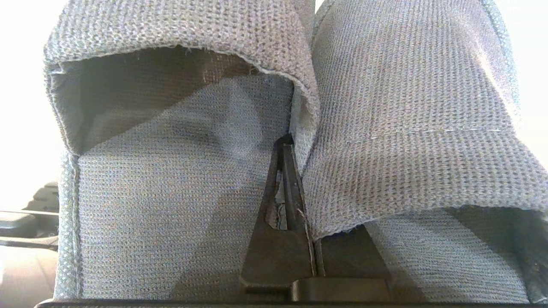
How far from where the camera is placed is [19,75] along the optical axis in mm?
468

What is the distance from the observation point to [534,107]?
0.473 m

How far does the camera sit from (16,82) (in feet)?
1.544

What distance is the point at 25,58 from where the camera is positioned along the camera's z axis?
46.2 cm
